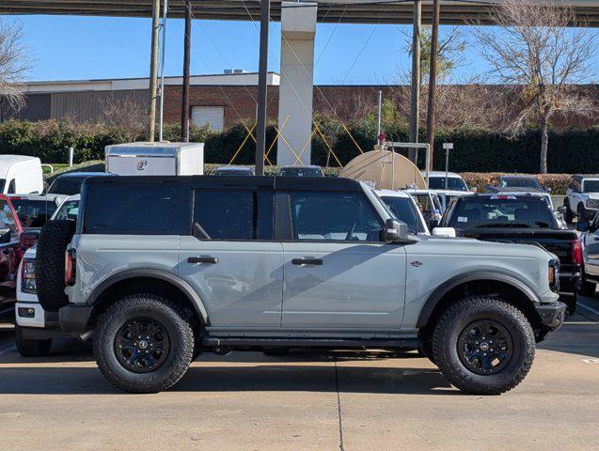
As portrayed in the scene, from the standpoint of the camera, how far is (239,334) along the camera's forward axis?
334 inches

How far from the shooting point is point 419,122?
49281mm

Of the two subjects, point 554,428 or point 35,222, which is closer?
point 554,428

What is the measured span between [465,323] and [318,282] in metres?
1.41

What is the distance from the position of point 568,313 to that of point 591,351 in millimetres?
1236

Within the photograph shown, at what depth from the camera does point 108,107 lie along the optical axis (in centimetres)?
6191

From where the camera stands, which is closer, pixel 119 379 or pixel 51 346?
pixel 119 379

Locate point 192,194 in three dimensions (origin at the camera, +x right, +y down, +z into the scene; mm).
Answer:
(-1018, -299, 8656)

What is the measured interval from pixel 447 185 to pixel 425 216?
12.0 m

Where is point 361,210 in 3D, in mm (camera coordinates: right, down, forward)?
(589, -138, 8648)

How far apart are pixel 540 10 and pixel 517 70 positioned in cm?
285

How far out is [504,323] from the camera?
845 centimetres

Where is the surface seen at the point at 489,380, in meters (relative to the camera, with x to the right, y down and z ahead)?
(1.76, 1.44, 8.46)

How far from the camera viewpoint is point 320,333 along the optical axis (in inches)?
333

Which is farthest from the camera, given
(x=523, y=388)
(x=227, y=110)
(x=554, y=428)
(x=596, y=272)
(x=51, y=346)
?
(x=227, y=110)

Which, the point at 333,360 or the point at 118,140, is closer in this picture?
the point at 333,360

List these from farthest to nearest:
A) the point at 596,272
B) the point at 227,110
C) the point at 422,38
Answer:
1. the point at 227,110
2. the point at 422,38
3. the point at 596,272

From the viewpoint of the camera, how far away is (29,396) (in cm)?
853

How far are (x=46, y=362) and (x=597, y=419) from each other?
6.04m

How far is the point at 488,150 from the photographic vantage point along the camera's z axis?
4616 centimetres

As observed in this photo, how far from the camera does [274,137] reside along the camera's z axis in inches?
1924

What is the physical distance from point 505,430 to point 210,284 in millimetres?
2910

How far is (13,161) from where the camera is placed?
976 inches
